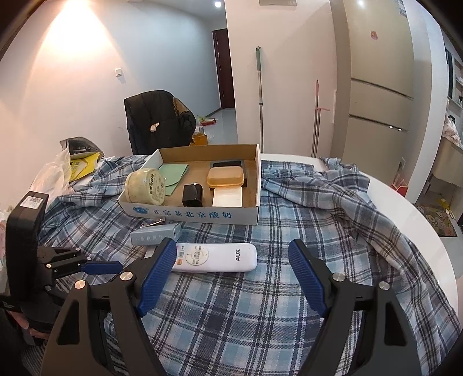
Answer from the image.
[request] Ignoring left and right, is the plaid shirt located at 253,323 up or down from the orange lid in the picture?
[reply] Down.
[request] In the photo, does the grey-blue box located at 152,235 lie right or left of the orange lid?
[reply] Left.
[request] Given the grey-blue box located at 152,235, is the plaid shirt located at 253,323 left or right of it in the image?
[reply] Right.
[request] If the orange lid stays put, does the plaid shirt located at 253,323 need a nudge closer to the camera or farther from the camera to meet it?
[reply] Farther.
[request] vertically in the picture, does the grey-blue box located at 152,235 go down or up to reach the orange lid?
[reply] Up.
